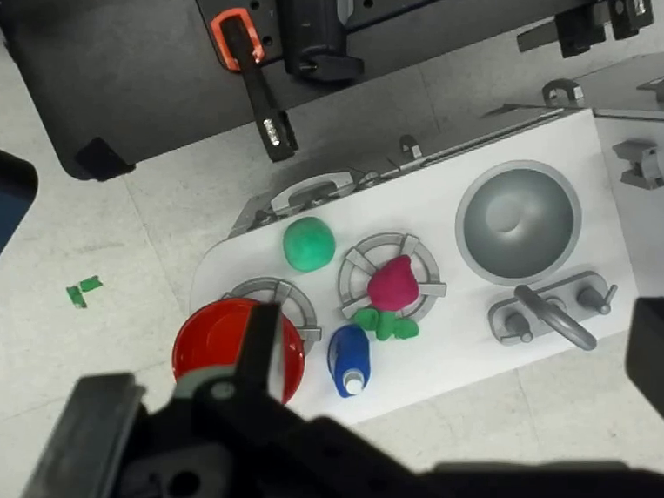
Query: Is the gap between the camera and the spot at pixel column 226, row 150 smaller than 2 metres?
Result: Yes.
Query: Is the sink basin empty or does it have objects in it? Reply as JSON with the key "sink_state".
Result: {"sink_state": "empty"}
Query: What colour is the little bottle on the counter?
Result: Blue with a white cap
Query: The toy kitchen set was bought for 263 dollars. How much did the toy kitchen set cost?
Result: 263 dollars
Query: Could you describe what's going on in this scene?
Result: A camera looks down on a toy kitchen counter with a round sink, a tap and stove burners, and several colourful items resting on it. Dark, blurry gripper parts fill the lower edge, and dark equipment stands on the pale floor at the top.
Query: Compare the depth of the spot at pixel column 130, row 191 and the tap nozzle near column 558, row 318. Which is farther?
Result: spot at pixel column 130, row 191
